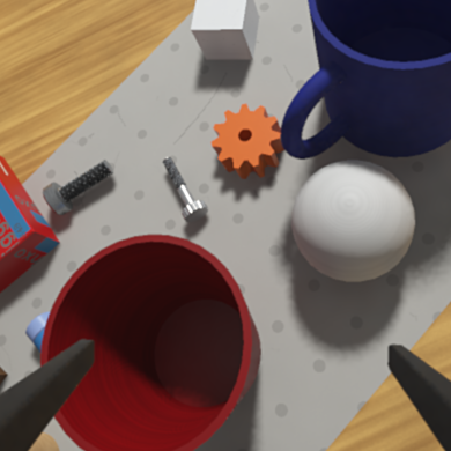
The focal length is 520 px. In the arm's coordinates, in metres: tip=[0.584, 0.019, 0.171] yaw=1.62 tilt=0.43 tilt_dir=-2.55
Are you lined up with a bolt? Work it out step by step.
Bolt: pixel (185, 194)
Spot straight below the gripper: (297, 363)
Offset right in the picture: about -0.061 m
Offset up in the picture: about 0.088 m
Picture right, in the arm's axes = (cos(yaw), sin(yaw)) = (cos(1.62), sin(1.62)) = (-0.049, 0.999)
Picture up, in the arm's axes = (-sin(yaw), cos(yaw)) = (-0.999, -0.049)
Move = offset right * picture right + offset up * picture up = -0.061 * (-0.049, 0.999) + 0.088 * (-0.999, -0.049) = (-0.085, -0.065) m
Goal = tip + move = (0.584, 0.019) + (-0.085, -0.065) = (0.499, -0.046) m
Distance to move = sqrt((-0.085)^2 + (-0.065)^2) = 0.107 m
Lined up (within 0.02 m)? 0.107 >= 0.02, so no
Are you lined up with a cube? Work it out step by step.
Cube: pixel (226, 21)
Spot straight below the gripper: (297, 363)
Offset right in the picture: about -0.035 m
Offset up in the picture: about 0.183 m
Picture right, in the arm's axes = (cos(yaw), sin(yaw)) = (cos(1.62), sin(1.62)) = (-0.049, 0.999)
Picture up, in the arm's axes = (-sin(yaw), cos(yaw)) = (-0.999, -0.049)
Move = offset right * picture right + offset up * picture up = -0.035 * (-0.049, 0.999) + 0.183 * (-0.999, -0.049) = (-0.181, -0.044) m
Goal = tip + move = (0.584, 0.019) + (-0.181, -0.044) = (0.403, -0.025) m
Distance to move = sqrt((-0.181)^2 + (-0.044)^2) = 0.186 m
Lined up (within 0.02 m)? 0.186 >= 0.02, so no
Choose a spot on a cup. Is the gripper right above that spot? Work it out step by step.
Cup: pixel (153, 349)
Spot straight below the gripper: (297, 363)
Offset right in the picture: about -0.074 m
Offset up in the picture: about 0.006 m
Picture right, in the arm's axes = (cos(yaw), sin(yaw)) = (cos(1.62), sin(1.62)) = (-0.049, 0.999)
Picture up, in the arm's axes = (-sin(yaw), cos(yaw)) = (-0.999, -0.049)
Move = offset right * picture right + offset up * picture up = -0.074 * (-0.049, 0.999) + 0.006 * (-0.999, -0.049) = (-0.002, -0.074) m
Goal = tip + move = (0.584, 0.019) + (-0.002, -0.074) = (0.582, -0.055) m
Distance to move = sqrt((-0.002)^2 + (-0.074)^2) = 0.074 m
Lined up (within 0.02 m)? 0.074 >= 0.02, so no
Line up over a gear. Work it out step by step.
Gear: pixel (251, 150)
Spot straight below the gripper: (297, 363)
Offset right in the picture: about -0.022 m
Offset up in the picture: about 0.108 m
Picture right, in the arm's axes = (cos(yaw), sin(yaw)) = (cos(1.62), sin(1.62)) = (-0.049, 0.999)
Picture up, in the arm's axes = (-sin(yaw), cos(yaw)) = (-0.999, -0.049)
Move = offset right * picture right + offset up * picture up = -0.022 * (-0.049, 0.999) + 0.108 * (-0.999, -0.049) = (-0.107, -0.027) m
Goal = tip + move = (0.584, 0.019) + (-0.107, -0.027) = (0.477, -0.008) m
Distance to move = sqrt((-0.107)^2 + (-0.027)^2) = 0.110 m
Lined up to begin with (within 0.02 m)? 0.110 >= 0.02, so no
